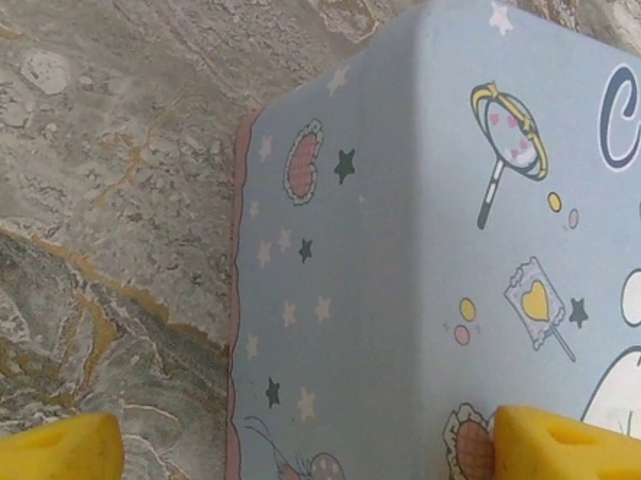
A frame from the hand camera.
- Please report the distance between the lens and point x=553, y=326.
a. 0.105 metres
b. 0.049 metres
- a. 0.105 metres
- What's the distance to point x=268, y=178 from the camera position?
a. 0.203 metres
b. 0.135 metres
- b. 0.135 metres
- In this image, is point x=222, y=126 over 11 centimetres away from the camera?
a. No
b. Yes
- b. Yes
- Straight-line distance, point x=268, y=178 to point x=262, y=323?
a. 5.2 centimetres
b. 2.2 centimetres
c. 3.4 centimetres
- c. 3.4 centimetres
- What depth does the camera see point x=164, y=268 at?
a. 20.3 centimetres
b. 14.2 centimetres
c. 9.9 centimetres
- b. 14.2 centimetres
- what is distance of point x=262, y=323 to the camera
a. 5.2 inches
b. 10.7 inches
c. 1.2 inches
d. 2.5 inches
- a. 5.2 inches
